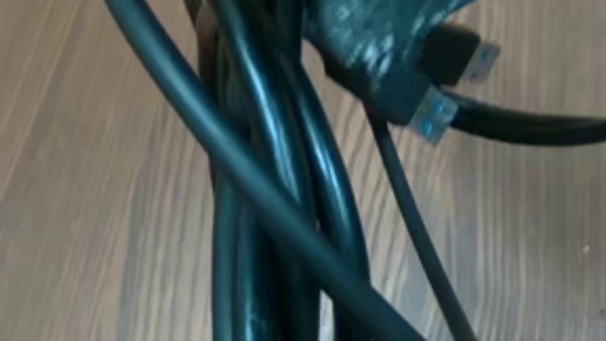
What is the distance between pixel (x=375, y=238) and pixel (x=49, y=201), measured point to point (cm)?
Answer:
21.7 cm
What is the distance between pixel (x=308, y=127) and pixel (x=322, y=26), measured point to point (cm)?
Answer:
3.8 cm
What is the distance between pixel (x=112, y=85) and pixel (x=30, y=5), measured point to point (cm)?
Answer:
11.8 cm
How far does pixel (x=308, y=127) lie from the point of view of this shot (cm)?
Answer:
9.2 cm
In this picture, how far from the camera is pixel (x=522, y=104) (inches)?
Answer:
15.2 in
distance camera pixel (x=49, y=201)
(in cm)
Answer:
44.2 cm
